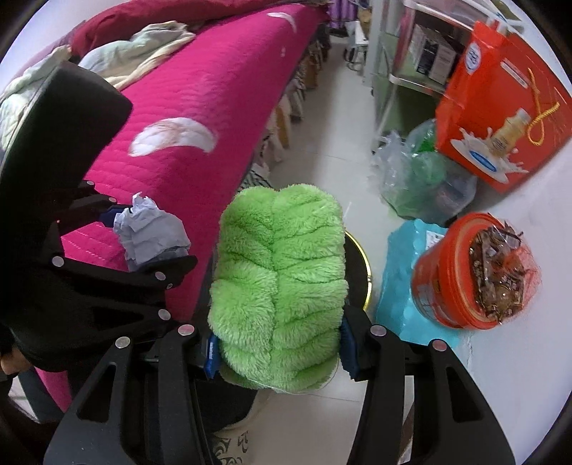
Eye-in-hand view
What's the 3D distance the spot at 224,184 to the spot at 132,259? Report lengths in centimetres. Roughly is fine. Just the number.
29

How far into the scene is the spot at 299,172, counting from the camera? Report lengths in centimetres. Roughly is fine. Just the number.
73

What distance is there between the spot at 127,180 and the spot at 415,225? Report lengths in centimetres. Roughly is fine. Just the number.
58

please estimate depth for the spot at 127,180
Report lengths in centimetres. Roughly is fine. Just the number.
21

